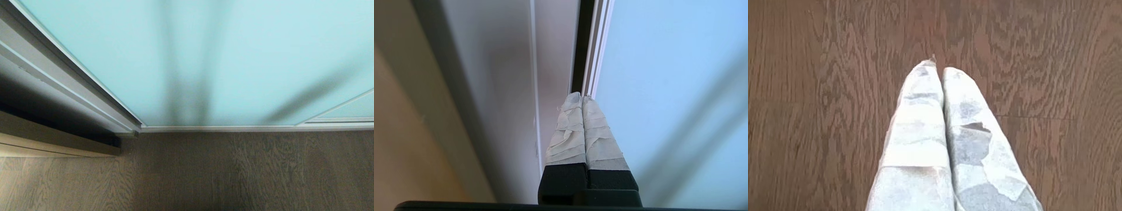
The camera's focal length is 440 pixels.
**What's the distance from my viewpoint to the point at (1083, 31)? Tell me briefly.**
It's about 28.4 in away.

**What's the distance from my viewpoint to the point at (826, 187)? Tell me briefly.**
It's about 25.4 in away.

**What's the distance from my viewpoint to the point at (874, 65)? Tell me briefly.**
It's about 27.0 in away.

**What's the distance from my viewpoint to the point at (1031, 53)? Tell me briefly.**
It's about 27.9 in away.

